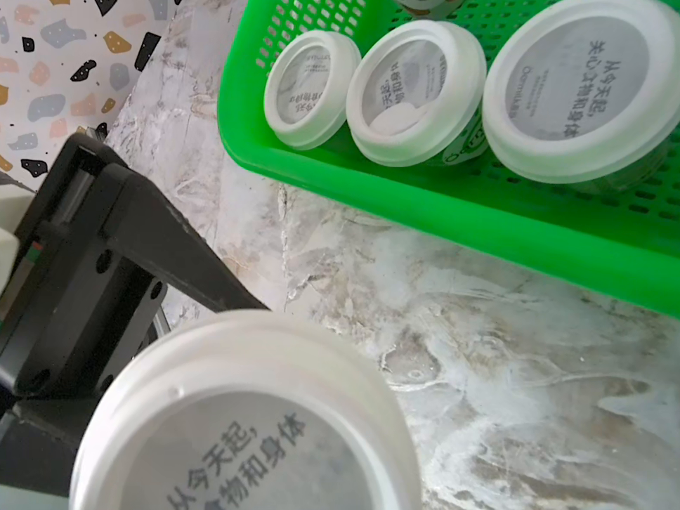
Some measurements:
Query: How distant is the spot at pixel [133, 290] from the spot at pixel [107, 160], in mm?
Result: 49 millimeters
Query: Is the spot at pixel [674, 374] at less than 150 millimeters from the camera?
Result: no
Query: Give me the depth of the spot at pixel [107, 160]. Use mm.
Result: 136 millimeters
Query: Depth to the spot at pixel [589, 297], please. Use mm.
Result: 278 millimeters
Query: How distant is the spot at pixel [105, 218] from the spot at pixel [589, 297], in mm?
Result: 243 millimeters
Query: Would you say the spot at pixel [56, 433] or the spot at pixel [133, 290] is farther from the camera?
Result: the spot at pixel [133, 290]
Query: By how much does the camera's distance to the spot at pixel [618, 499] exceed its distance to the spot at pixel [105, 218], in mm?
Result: 123 millimeters
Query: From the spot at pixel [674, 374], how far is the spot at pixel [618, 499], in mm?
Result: 58 millimeters
